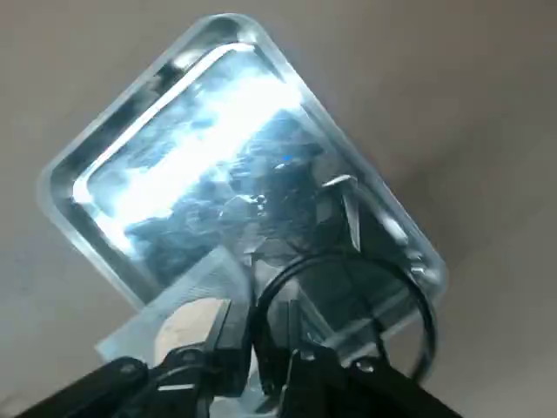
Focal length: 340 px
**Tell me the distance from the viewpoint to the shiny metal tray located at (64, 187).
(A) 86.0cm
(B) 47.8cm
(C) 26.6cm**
C

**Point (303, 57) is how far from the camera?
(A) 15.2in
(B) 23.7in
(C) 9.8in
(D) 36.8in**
C

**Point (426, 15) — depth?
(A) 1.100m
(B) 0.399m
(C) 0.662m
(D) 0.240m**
D

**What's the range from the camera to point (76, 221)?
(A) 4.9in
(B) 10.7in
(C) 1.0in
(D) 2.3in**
B

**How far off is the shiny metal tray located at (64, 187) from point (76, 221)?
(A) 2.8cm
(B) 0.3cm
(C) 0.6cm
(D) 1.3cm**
A

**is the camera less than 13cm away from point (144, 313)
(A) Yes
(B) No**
B

